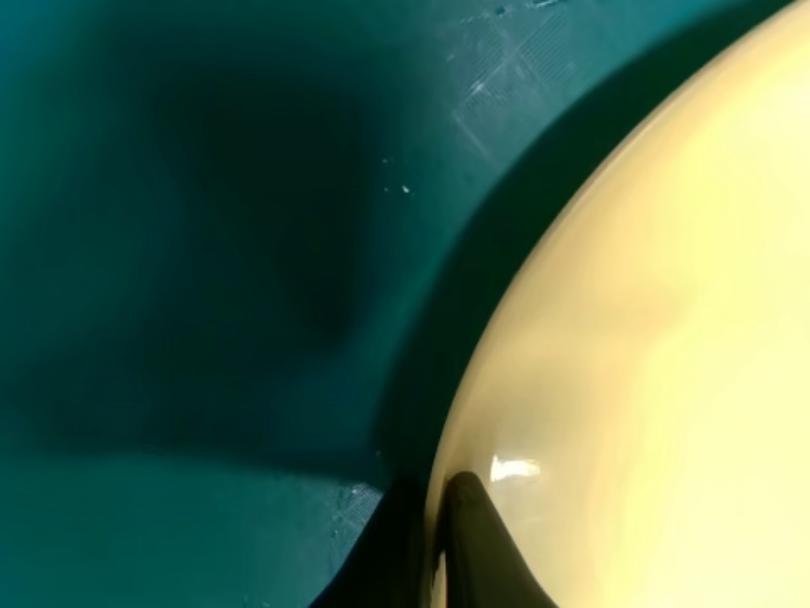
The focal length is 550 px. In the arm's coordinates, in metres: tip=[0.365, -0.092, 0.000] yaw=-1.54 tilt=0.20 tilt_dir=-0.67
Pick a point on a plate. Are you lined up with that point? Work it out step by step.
Plate: pixel (736, 340)
Where the gripper would land: (426, 487)
Gap right in the picture ~ 0.055 m
Gap up in the picture ~ 0.026 m
Picture right, in the arm's axes = (cos(yaw), sin(yaw)) = (cos(-1.54), sin(-1.54)) = (0.031, -1.000)
Picture up, in the arm's axes = (-sin(yaw), cos(yaw)) = (1.000, 0.031)
Move = gap right * picture right + gap up * picture up = 0.055 * (0.031, -1.000) + 0.026 * (1.000, 0.031) = (0.028, -0.054) m
Goal = tip + move = (0.365, -0.092) + (0.028, -0.054) = (0.393, -0.146) m
Length of the move = sqrt(0.028**2 + (-0.054)**2) = 0.061 m
Lined up (within 0.02 m)? 0.061 >= 0.02, so no
